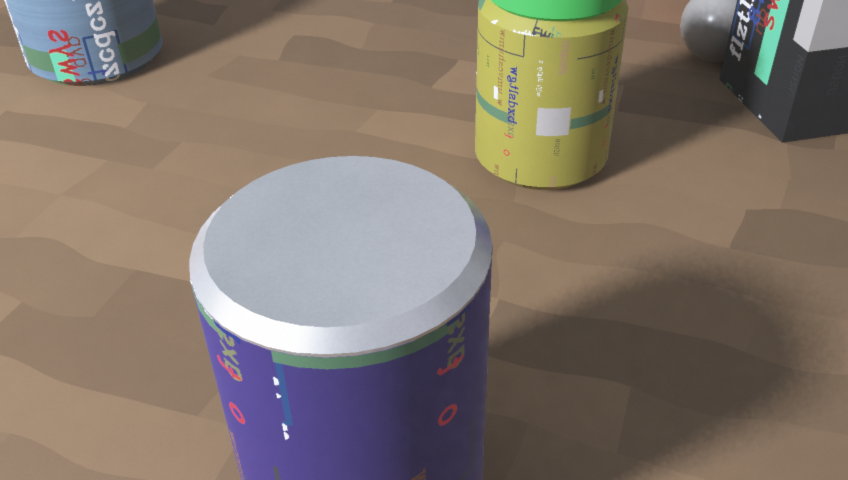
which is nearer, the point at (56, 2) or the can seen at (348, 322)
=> can seen at (348, 322)
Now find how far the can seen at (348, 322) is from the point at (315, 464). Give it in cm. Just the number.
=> 4.5
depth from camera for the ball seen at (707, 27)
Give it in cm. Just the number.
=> 47.7
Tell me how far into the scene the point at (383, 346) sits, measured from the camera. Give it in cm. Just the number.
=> 18.4
